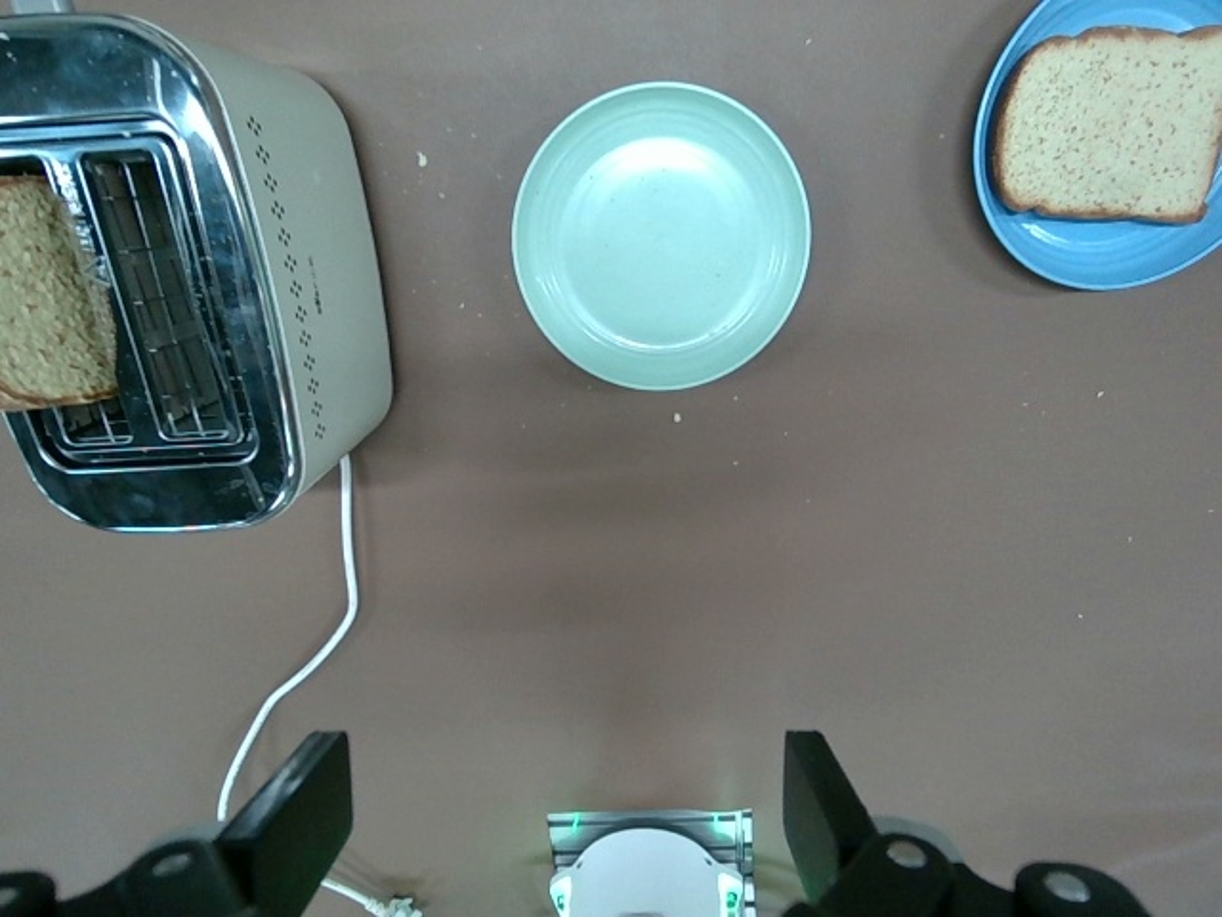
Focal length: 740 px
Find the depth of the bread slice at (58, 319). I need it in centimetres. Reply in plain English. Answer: The camera sees the bread slice at (58, 319) at a depth of 36.4 cm.
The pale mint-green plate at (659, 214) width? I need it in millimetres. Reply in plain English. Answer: The width across the pale mint-green plate at (659, 214) works out to 199 mm.
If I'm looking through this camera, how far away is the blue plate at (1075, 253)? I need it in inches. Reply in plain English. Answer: The depth of the blue plate at (1075, 253) is 19.6 in.
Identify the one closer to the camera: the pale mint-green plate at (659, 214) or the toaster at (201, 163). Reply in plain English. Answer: Of the pale mint-green plate at (659, 214) and the toaster at (201, 163), nearest the camera position is the toaster.
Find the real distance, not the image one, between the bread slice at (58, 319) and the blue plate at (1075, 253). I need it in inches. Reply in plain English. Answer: As the crow flies, the bread slice at (58, 319) to the blue plate at (1075, 253) is 23.9 in.
